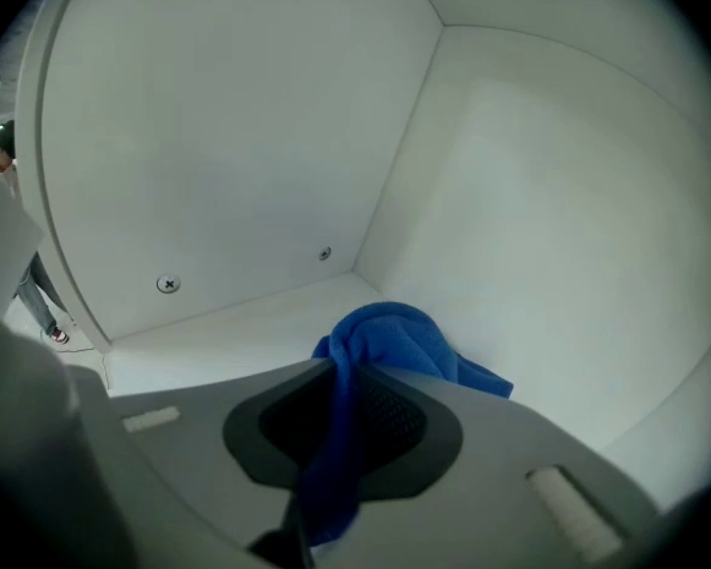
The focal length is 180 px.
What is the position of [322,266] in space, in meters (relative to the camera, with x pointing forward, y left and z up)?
(0.191, 0.035, 0.019)

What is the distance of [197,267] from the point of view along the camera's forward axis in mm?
98

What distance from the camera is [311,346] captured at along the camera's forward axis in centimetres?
13.9

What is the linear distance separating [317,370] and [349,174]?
0.486 ft

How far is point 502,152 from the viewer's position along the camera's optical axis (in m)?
0.104

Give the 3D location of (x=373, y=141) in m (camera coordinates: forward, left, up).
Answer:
(0.134, -0.017, 0.123)

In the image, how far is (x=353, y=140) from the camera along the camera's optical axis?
121 millimetres

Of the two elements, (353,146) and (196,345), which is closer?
(196,345)

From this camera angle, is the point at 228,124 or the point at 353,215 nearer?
the point at 228,124

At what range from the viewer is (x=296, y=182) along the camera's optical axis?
11.5 cm

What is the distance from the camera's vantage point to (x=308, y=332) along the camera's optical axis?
148mm

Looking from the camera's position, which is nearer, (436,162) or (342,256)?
(436,162)

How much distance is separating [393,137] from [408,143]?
0.017 m

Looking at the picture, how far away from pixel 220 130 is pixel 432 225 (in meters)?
0.173

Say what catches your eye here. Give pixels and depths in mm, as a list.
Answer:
- shelf (227, 326): 123 mm

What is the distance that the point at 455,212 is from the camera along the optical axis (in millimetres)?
144

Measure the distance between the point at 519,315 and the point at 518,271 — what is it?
0.125ft

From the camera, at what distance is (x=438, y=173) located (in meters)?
0.143
